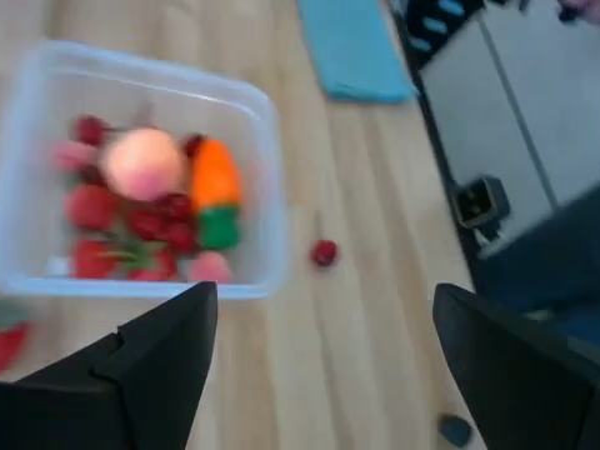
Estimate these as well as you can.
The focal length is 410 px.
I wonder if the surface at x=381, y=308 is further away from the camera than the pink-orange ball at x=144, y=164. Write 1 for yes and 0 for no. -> 1
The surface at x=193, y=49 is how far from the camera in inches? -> Roughly 15.6 in.
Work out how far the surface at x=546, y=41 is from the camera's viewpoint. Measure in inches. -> Roughly 50.9 in.
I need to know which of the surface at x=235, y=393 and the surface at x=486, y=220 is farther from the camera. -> The surface at x=486, y=220.
